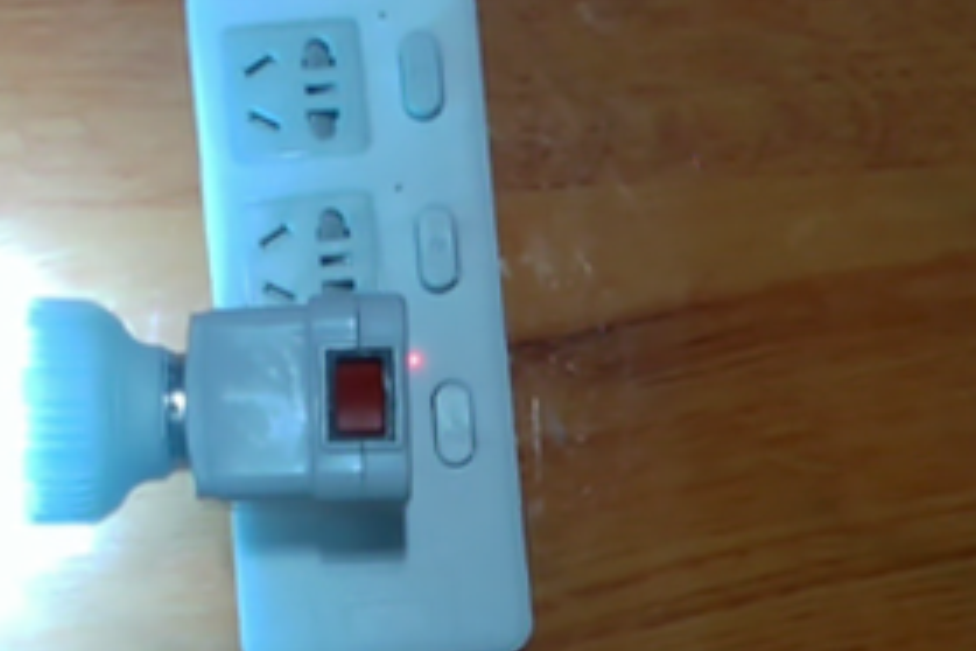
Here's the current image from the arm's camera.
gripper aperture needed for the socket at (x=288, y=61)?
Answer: 3.2 cm, roughly.
